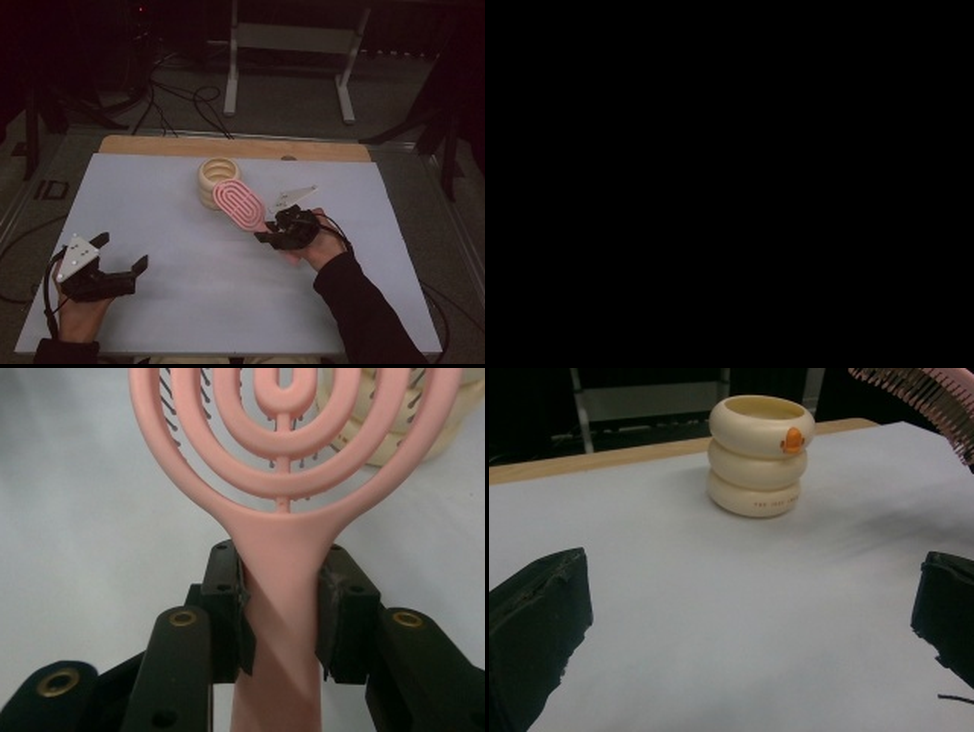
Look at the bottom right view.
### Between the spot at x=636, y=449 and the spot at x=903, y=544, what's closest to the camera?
The spot at x=903, y=544 sits closer.

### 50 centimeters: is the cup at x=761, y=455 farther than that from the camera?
no

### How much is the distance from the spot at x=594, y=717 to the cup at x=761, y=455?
About 23.6 centimeters.

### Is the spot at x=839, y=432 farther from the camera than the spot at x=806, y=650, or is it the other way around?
The spot at x=839, y=432 sits farther back.

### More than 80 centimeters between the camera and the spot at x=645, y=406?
yes

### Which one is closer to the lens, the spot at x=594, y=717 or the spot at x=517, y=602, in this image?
Looks like the spot at x=517, y=602.

